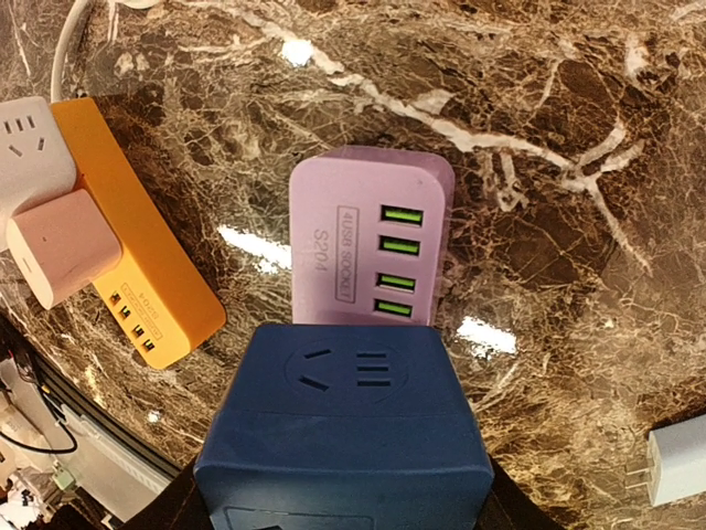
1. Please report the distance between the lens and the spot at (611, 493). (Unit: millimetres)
153
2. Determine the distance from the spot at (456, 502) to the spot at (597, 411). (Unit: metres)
0.124
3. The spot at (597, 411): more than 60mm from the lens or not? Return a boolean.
true
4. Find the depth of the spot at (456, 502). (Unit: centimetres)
6.3
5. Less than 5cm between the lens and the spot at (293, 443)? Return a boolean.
false
